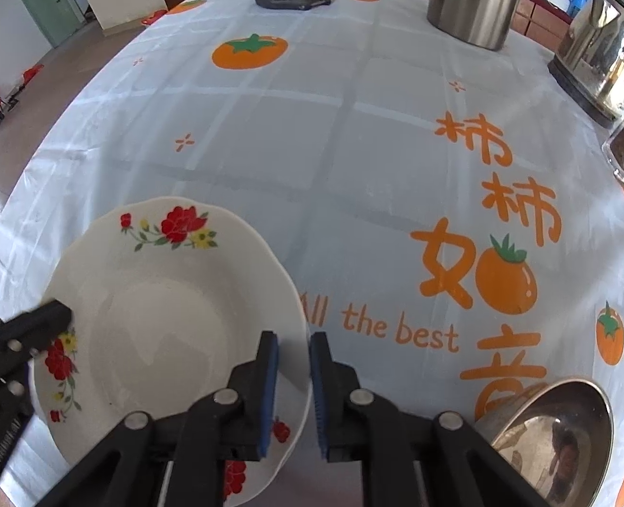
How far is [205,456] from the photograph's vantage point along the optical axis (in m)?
0.05

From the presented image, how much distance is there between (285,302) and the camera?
0.13 metres

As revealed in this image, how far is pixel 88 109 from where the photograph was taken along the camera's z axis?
10.64 inches

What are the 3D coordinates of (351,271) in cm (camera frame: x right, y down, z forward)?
(2.4, 1.1, 17.7)

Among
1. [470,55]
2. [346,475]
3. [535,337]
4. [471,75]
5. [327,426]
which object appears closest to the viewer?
[327,426]

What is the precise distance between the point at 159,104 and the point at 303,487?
355 mm

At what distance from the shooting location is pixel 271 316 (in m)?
0.13

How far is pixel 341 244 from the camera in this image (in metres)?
0.18

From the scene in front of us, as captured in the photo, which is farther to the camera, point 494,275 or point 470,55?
point 470,55

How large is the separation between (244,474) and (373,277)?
130 mm

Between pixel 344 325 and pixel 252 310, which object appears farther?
pixel 344 325

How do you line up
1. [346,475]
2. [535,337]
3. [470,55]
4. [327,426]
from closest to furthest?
1. [327,426]
2. [346,475]
3. [535,337]
4. [470,55]

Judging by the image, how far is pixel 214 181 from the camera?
20.6cm

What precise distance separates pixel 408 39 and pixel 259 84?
21.2cm

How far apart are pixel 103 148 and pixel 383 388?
32.9 centimetres

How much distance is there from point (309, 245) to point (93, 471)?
163mm

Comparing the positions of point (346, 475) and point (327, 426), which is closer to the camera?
point (327, 426)

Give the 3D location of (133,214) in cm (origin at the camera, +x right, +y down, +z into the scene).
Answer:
(-10.4, -2.4, 14.8)

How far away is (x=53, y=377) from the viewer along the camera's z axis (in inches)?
4.52

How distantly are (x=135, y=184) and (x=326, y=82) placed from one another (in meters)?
0.20

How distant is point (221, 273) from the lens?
0.475ft

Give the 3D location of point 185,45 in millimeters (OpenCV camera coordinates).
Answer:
(-169, -297, 304)

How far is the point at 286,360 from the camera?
4.59 inches
